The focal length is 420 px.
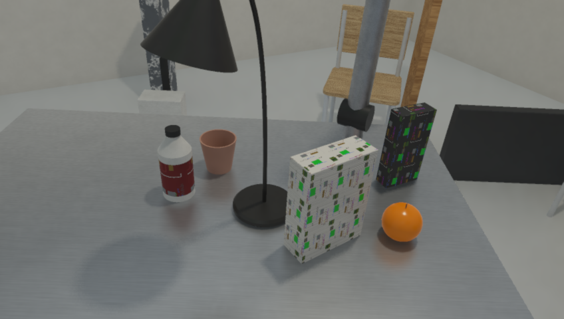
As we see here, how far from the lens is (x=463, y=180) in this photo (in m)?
2.489

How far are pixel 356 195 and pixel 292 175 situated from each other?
0.133m

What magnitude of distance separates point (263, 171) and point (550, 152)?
221.2 centimetres

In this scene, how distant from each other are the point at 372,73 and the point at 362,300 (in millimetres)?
448

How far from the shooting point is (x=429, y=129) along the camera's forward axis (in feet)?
3.017

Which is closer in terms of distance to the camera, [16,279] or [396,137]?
[16,279]

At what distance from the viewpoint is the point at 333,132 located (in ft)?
3.839

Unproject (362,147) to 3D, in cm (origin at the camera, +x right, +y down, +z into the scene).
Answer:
(13.9, -2.0, 71.8)

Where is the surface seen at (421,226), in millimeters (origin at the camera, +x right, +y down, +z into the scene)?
(265, 127, 790)

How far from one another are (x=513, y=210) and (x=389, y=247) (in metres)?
1.826

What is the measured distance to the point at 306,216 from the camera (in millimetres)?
693

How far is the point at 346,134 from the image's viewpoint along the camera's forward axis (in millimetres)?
934

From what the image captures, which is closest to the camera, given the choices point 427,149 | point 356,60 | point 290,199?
point 290,199

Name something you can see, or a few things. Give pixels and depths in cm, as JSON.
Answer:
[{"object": "bottle", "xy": [176, 166], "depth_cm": 83.4}, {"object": "cup", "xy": [218, 155], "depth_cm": 93.5}, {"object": "box", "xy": [405, 143], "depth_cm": 90.8}]

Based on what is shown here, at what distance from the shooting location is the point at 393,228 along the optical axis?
2.574 ft

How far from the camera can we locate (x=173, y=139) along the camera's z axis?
822 mm

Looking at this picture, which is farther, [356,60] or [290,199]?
[356,60]

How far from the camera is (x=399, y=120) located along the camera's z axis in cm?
87.1
